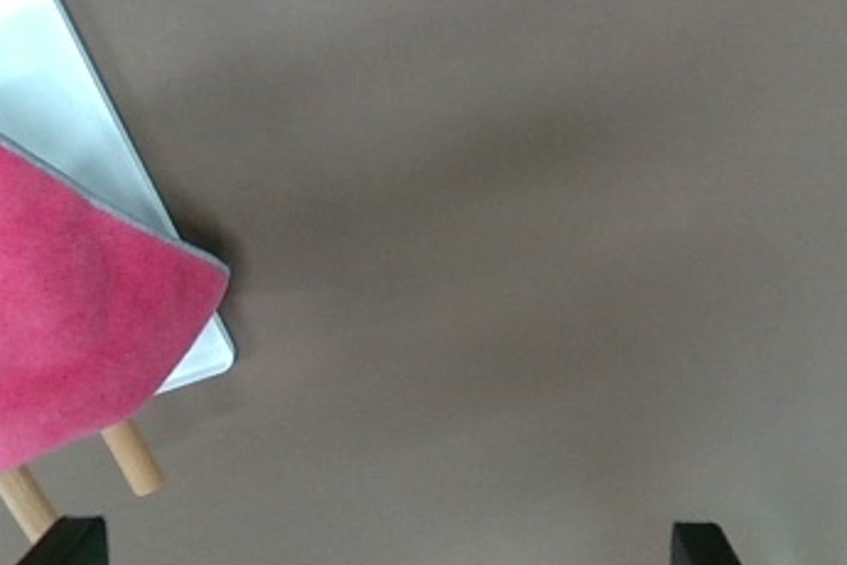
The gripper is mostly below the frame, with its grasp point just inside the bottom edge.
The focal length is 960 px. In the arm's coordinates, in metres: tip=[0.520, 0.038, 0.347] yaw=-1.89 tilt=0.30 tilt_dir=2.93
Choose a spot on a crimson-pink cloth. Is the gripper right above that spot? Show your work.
Crimson-pink cloth: at (8, 293)
Where the gripper would land: (408, 42)
Gap right in the image ≈ -0.172 m
Gap up in the image ≈ -0.073 m
Image right, in the arm's axes = (cos(yaw), sin(yaw)) = (cos(-1.89), sin(-1.89)) = (-0.314, -0.949)
Image up, in the arm's axes = (-sin(yaw), cos(yaw)) = (0.949, -0.314)
Move = gap right × image right + gap up × image up = -0.172 × (-0.314, -0.949) + (-0.073) × (0.949, -0.314) = (-0.015, 0.186) m
New position = tip + move = (0.520, 0.038) + (-0.015, 0.186) = (0.505, 0.224) m
Distance to move = √((-0.015)² + 0.186²) = 0.187 m
Lined up (within 0.02 m)? 0.187 ≥ 0.02, so no
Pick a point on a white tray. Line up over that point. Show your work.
White tray: at (33, 60)
Where the gripper would land: (408, 42)
Gap right in the image ≈ -0.190 m
Gap up in the image ≈ -0.002 m
Image right, in the arm's axes = (cos(yaw), sin(yaw)) = (cos(-1.89), sin(-1.89)) = (-0.314, -0.949)
Image up, in the arm's axes = (-sin(yaw), cos(yaw)) = (0.949, -0.314)
Move = gap right × image right + gap up × image up = -0.190 × (-0.314, -0.949) + (-0.002) × (0.949, -0.314) = (0.058, 0.181) m
New position = tip + move = (0.520, 0.038) + (0.058, 0.181) = (0.578, 0.219) m
Distance to move = √(0.058² + 0.181²) = 0.190 m
Lined up to begin with (within 0.02 m)? 0.190 ≥ 0.02, so no
